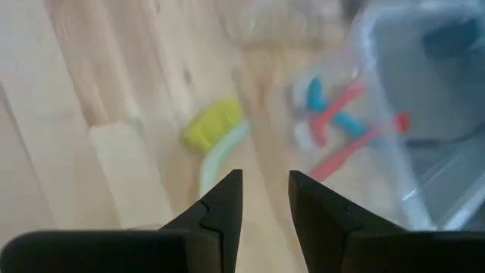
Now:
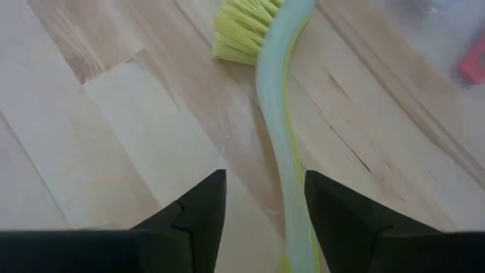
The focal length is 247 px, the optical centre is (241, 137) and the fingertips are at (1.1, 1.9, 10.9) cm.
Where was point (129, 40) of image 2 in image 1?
[129, 105]
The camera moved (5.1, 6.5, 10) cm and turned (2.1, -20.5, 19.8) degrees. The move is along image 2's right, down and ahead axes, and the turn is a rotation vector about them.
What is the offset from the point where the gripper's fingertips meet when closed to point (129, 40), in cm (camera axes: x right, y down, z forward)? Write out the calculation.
In image 1: (129, 105)
Lens distortion: small
Without the rotation = (129, 105) rotated by (-2.1, 20.5, -19.8) degrees = (221, 138)
Shift in y = 138 - 40 = 98 px
Pixels from centre = 138 - 137 = 1 px
Depth = (focal length * move down - pixels from centre * move ahead) / shift = (247 * 6.5 - 1 * 10) / 98 = (1605.5 - 10) / 98 = 1595.5 / 98 = 16.3 cm
Right of the camera = (x - centre x) * depth / focal length = (129 - 241) * 16.3 / 247 = -7.4 cm
Down from the camera = (y - centre y) * depth / focal length = (40 - 137) * 16.3 / 247 = -6.4 cm
From the fingertips = (right, down, depth) - fingertips = (-7.4, -6.4, 16.3) - (1.1, 1.9, 10.9) = (-8.5, -8.3, 5.4) cm
Would closing now pinch that exact spot? no
